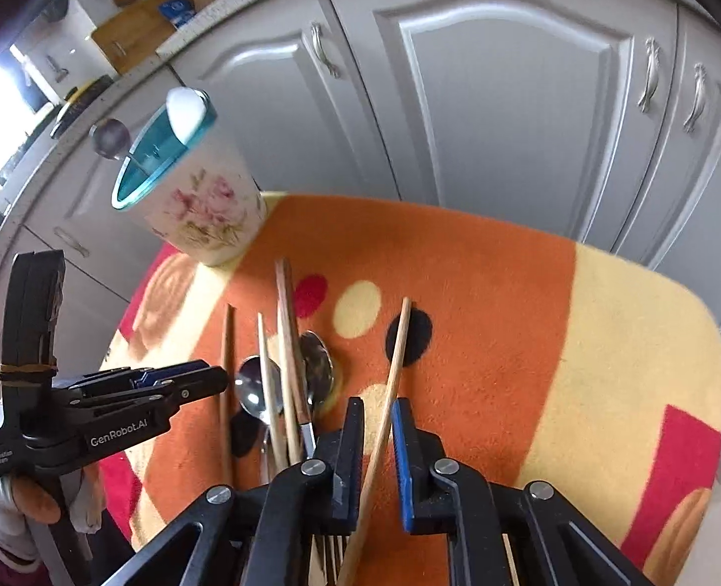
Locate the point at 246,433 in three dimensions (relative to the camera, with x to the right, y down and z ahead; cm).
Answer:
(-7.8, 9.2, 18.1)

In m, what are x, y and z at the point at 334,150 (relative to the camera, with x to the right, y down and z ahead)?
(-0.055, -0.296, 0.588)

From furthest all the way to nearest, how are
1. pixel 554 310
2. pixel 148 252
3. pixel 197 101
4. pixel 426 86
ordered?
pixel 148 252, pixel 426 86, pixel 197 101, pixel 554 310

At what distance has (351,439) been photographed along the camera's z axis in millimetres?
88

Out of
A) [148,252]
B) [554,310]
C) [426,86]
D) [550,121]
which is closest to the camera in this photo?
[554,310]

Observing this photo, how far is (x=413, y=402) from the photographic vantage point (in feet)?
0.524

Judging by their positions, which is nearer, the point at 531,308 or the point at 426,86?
the point at 531,308

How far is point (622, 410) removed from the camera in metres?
0.115

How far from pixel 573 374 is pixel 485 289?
0.075m

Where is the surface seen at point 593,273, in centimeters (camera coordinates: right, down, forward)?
(15.3, -1.8, 16.0)

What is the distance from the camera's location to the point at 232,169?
0.745ft

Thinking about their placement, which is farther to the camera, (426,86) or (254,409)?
(426,86)

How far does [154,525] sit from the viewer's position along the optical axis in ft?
0.524

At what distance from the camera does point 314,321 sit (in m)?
0.207

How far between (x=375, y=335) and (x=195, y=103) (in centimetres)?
22.9

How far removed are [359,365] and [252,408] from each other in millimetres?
75

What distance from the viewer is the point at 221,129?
0.207m

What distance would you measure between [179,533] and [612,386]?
202 mm

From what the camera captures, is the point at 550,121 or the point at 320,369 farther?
the point at 550,121

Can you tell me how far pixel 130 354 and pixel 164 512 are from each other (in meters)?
0.180

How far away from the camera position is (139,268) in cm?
59.0

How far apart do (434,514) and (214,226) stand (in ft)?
0.831

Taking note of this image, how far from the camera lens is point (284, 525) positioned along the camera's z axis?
2.04 inches
